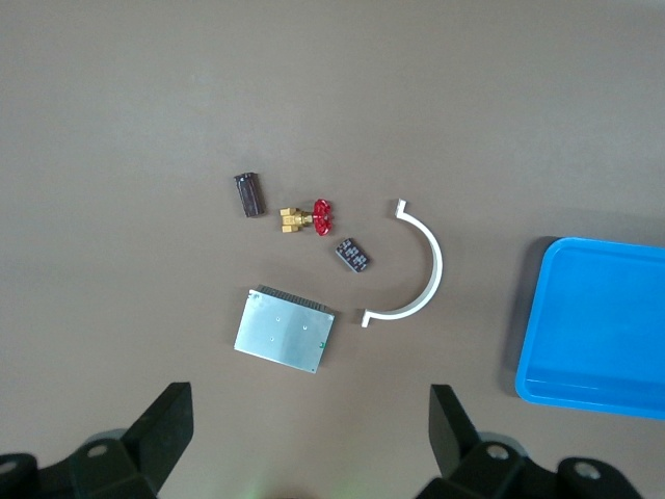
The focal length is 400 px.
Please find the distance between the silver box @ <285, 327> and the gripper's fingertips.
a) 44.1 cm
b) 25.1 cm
a) 44.1 cm
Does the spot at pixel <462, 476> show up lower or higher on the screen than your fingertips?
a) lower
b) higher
a) lower
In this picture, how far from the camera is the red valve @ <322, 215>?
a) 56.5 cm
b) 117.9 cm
a) 56.5 cm
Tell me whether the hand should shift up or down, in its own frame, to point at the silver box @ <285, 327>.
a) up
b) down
b) down
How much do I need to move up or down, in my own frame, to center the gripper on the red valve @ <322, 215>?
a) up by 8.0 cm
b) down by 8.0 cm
a) up by 8.0 cm
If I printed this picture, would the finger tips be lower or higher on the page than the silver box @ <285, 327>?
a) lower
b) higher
a) lower
